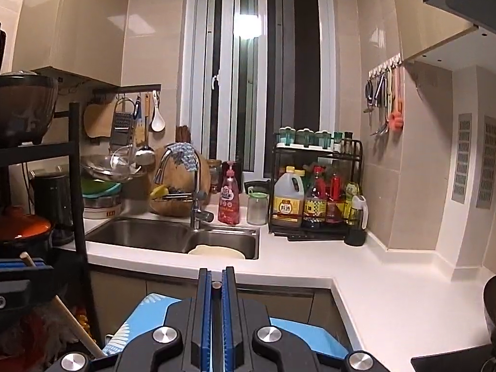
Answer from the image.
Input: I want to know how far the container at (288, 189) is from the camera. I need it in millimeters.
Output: 1201 millimeters
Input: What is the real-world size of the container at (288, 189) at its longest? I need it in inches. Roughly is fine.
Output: 10 inches
